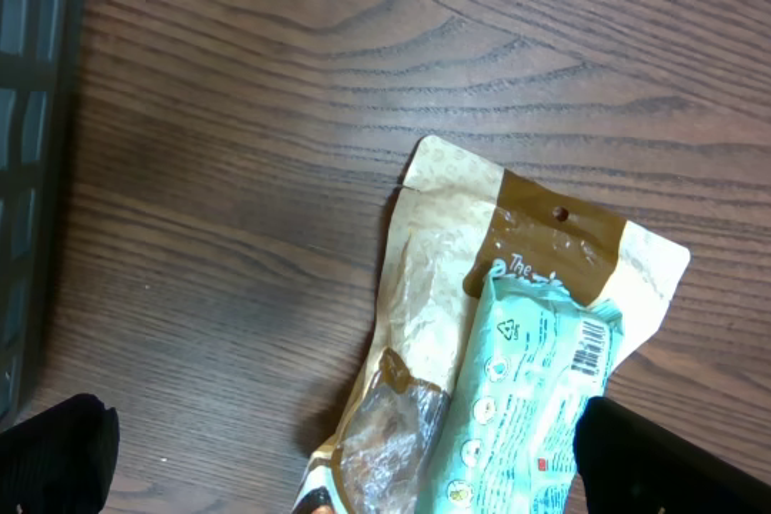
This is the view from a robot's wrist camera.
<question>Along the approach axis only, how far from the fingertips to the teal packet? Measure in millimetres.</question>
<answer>Roughly 97 millimetres.</answer>
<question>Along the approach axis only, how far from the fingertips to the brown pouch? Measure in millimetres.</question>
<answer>Roughly 128 millimetres.</answer>
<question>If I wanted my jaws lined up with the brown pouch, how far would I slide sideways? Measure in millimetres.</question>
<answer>Right by 68 millimetres.</answer>
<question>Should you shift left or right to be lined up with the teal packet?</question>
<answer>Right.</answer>
